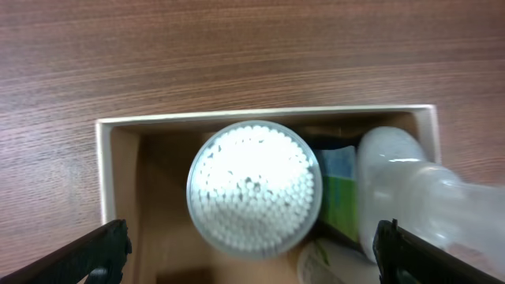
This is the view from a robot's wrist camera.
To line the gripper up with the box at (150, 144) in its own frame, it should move 86 mm to the left and 24 mm down.
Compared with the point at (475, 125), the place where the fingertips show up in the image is lower.
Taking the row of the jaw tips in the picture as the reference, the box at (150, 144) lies above it.
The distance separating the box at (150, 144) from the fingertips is 151 mm.
